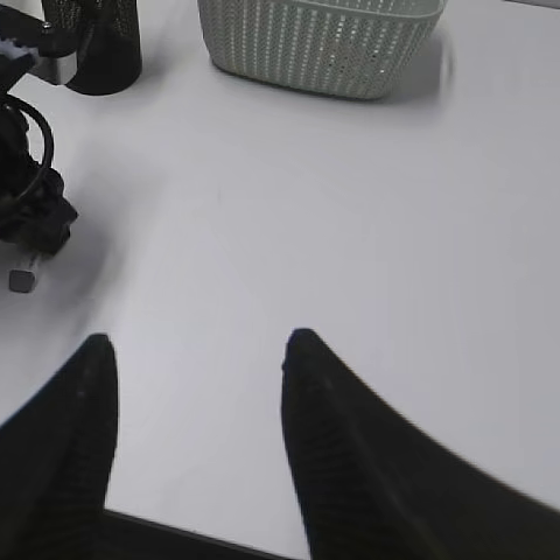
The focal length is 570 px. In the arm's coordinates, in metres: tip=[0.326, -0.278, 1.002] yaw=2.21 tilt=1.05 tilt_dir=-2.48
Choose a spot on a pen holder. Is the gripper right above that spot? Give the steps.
Pen holder: at (100, 48)
Going straight down, the gripper lands at: (212, 552)
Gap right in the image ≈ -0.081 m
Gap up in the image ≈ 0.357 m
Image right, in the arm's axes = (cos(yaw), sin(yaw)) = (cos(2.21), sin(2.21)) = (-0.597, 0.803)
Image up, in the arm's axes = (-sin(yaw), cos(yaw)) = (-0.803, -0.597)
Move = gap right × image right + gap up × image up = -0.081 × (-0.597, 0.803) + 0.357 × (-0.803, -0.597) = (-0.238, -0.278) m
Target = tip + move = (0.326, -0.278) + (-0.238, -0.278) = (0.088, -0.556) m
Length of the move = √((-0.238)² + (-0.278)²) = 0.366 m
Lined up (within 0.02 m)? 0.366 ≥ 0.02, so no
